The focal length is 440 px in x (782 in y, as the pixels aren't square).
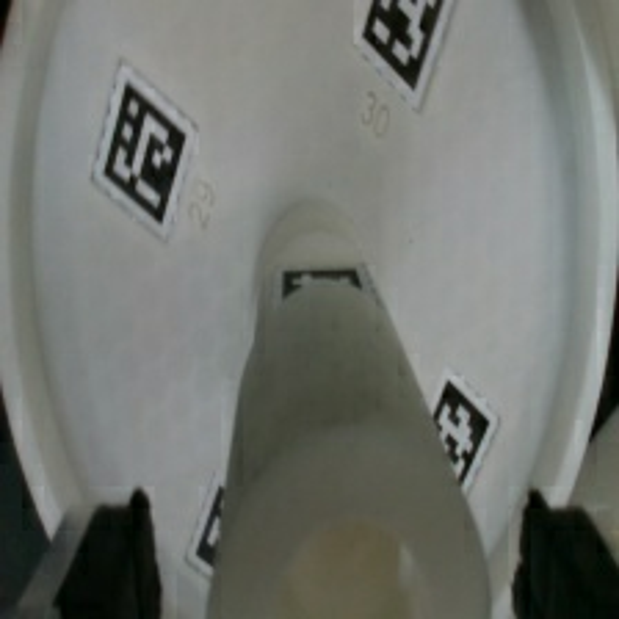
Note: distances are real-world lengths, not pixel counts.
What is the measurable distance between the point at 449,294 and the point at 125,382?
12.1 centimetres

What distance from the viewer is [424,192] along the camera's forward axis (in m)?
0.155

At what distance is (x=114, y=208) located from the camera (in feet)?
0.491

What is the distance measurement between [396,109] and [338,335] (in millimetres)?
81

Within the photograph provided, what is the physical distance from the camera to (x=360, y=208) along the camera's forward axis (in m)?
0.155

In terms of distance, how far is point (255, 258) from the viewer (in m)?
0.156

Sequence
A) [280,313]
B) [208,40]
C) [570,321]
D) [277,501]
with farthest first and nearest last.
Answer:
[570,321], [208,40], [280,313], [277,501]

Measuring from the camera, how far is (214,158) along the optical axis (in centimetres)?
14.9

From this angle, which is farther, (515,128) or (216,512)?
(216,512)

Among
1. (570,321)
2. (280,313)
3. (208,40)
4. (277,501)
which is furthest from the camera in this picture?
(570,321)

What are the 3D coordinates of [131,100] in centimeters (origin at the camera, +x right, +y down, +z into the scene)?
(-6.0, -3.8, 14.4)

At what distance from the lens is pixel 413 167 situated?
15.3cm

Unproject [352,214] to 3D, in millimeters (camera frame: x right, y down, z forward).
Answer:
(14, -18, 155)

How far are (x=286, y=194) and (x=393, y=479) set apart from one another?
97 mm

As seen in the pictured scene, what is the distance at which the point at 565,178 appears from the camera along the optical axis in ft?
0.509

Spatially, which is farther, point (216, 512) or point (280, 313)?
point (216, 512)

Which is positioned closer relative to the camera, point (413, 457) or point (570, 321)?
point (413, 457)

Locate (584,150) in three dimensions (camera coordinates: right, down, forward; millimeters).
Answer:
(91, -29, 148)

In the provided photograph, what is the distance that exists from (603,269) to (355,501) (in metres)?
0.128

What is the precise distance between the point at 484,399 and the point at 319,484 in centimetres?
12.6

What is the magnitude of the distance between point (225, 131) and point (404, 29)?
63 millimetres

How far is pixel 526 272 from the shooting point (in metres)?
0.162

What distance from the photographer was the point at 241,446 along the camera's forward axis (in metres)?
0.075
